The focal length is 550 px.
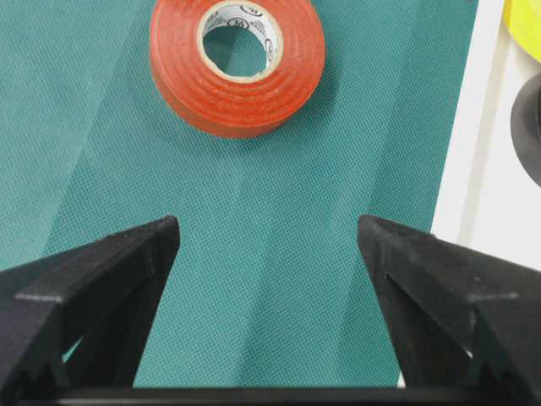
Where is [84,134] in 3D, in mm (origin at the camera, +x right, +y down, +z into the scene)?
(-75, -31, 224)

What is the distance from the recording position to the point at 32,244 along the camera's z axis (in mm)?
213

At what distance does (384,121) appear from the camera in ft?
0.84

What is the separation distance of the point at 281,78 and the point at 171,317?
0.354 ft

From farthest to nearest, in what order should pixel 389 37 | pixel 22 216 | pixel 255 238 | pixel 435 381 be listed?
pixel 389 37, pixel 255 238, pixel 22 216, pixel 435 381

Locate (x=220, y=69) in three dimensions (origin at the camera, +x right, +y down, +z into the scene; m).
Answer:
(-0.021, -0.062, 0.242)

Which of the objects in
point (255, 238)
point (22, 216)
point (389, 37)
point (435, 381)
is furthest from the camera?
point (389, 37)

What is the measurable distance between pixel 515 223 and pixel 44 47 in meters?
0.23

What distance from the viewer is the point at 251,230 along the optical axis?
234 mm

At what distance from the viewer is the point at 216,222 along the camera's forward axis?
0.760 ft

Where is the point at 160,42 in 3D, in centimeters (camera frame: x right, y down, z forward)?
(-4.2, -6.7, 21.8)

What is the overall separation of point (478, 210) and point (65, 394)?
219mm

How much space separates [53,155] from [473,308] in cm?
18.2

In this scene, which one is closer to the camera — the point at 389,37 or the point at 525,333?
the point at 525,333

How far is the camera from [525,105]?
0.866 ft

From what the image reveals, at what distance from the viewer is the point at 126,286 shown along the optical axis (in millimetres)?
115

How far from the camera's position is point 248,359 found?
226 millimetres

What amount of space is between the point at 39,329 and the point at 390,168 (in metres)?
0.20

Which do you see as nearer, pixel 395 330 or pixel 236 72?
pixel 395 330

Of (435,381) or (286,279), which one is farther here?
(286,279)

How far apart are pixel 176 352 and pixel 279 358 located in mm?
43

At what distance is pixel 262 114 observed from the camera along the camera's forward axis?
224 millimetres

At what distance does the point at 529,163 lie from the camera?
265 mm
